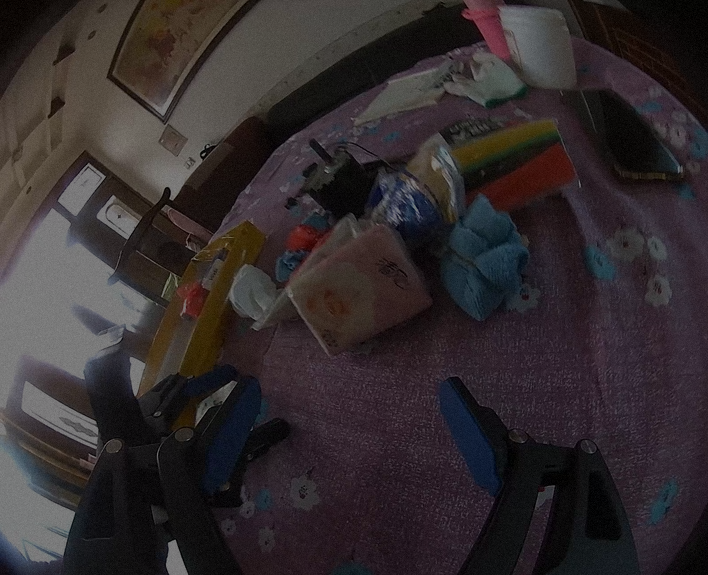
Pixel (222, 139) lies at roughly 1842 millimetres from the camera.
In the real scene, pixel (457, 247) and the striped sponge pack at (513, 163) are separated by 71 millimetres, point to point.
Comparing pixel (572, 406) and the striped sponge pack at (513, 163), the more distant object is the striped sponge pack at (513, 163).
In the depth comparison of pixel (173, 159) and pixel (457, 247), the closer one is pixel (457, 247).
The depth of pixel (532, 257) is 131 millimetres.
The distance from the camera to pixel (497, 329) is 129 millimetres.
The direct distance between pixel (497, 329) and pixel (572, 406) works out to 59 millimetres.
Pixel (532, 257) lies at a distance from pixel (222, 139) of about 2529 millimetres.
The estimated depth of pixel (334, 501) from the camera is 131 millimetres.
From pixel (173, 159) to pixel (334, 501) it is 3099 millimetres.
